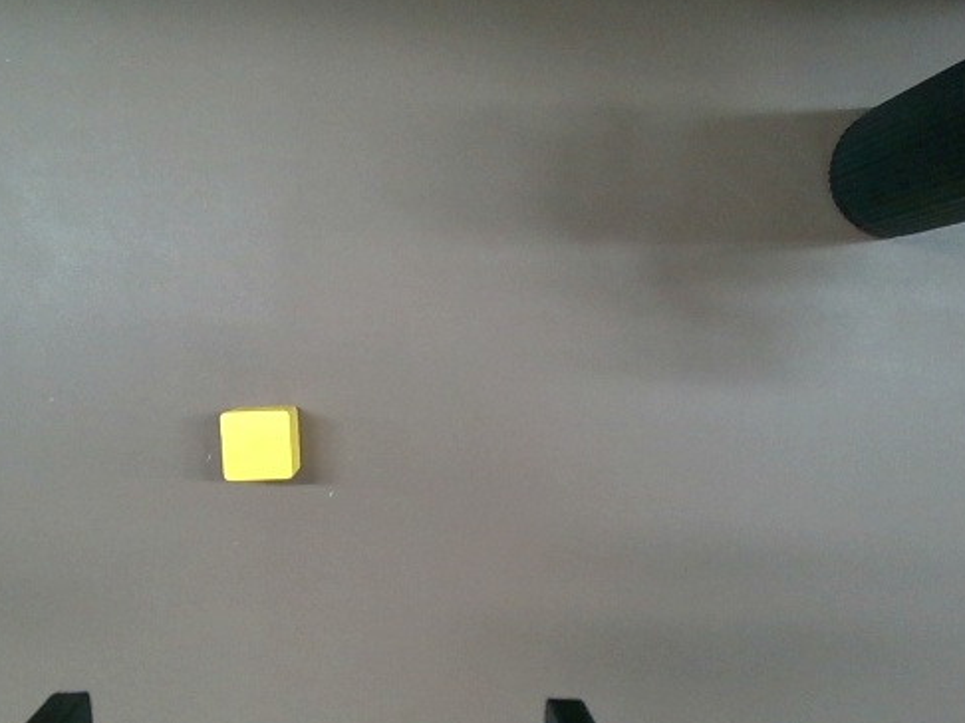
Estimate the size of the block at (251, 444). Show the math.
Actual span ≈ 5.3 cm
Opposite edges: (223, 446), (299, 442)
Span in the image = √((299 − 223)² + (446 − 442)²) = 76 px
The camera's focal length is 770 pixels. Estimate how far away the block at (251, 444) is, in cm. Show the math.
Depth = focal length × actual span / span in the image = 770 × 5.3 / 76 = 53.7 cm
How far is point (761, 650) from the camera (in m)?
0.603
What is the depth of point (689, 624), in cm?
60.2
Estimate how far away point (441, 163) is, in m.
0.566
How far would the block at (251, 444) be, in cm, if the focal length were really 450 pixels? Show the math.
Depth = focal length × actual span / span in the image = 450 × 5.3 / 76 = 31.4 cm
